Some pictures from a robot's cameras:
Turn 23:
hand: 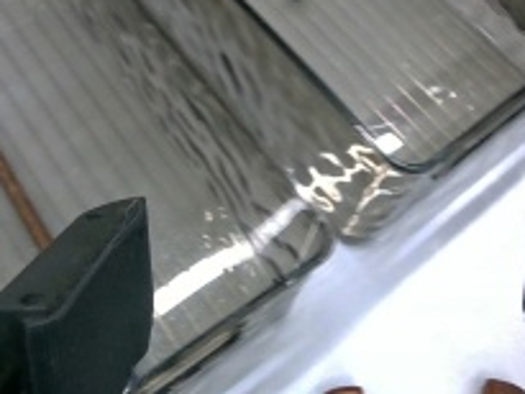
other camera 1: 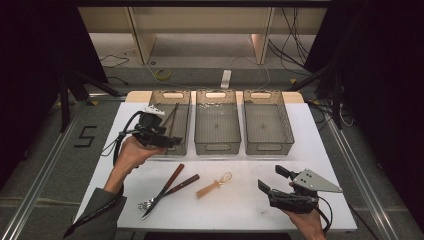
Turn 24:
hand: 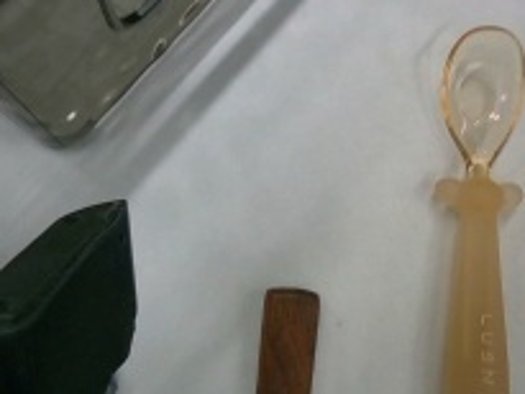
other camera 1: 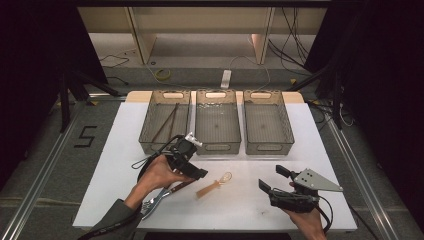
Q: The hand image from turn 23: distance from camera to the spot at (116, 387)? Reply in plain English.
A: It's roughly 0.084m from the lens.
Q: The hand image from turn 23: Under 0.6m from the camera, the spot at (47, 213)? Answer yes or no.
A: yes
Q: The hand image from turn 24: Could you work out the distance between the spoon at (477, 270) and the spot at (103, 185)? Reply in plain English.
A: Somewhere around 0.119m.
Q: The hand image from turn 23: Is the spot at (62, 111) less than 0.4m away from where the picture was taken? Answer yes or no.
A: yes
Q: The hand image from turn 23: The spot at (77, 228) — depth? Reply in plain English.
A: That's 0.087m.
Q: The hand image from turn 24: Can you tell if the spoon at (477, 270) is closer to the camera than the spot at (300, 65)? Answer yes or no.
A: yes
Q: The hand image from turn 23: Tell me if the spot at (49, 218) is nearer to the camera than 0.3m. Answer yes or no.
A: yes
